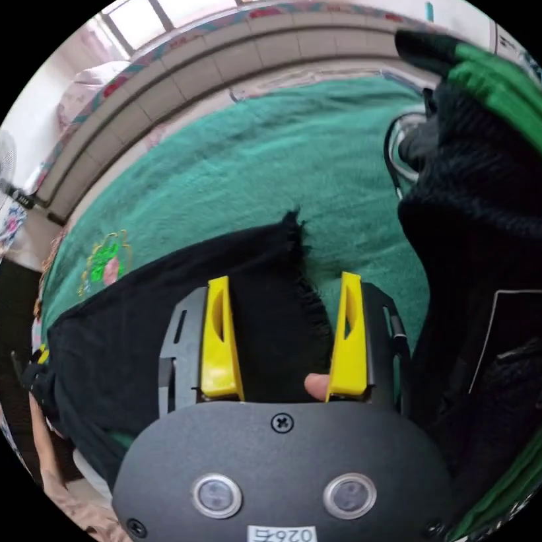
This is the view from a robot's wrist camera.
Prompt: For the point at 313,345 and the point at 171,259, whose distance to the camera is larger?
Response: the point at 171,259

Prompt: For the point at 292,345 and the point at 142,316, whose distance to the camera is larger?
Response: the point at 142,316

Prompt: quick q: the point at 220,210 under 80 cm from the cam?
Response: yes

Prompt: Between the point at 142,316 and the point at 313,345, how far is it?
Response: 58.5 cm

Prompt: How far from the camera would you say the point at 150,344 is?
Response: 52.5 cm

